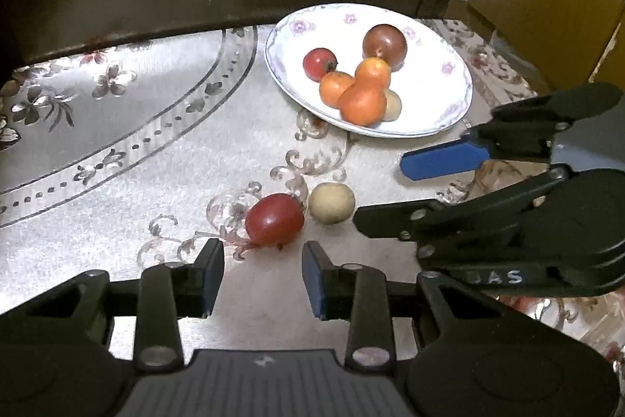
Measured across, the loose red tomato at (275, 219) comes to 3.5 cm.
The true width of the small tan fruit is 3.0 cm.
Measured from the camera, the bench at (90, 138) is 26.2 cm away.
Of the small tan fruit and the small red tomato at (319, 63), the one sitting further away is the small red tomato.
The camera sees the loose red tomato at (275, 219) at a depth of 20.2 cm.
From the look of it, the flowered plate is 27.1 cm from the camera.
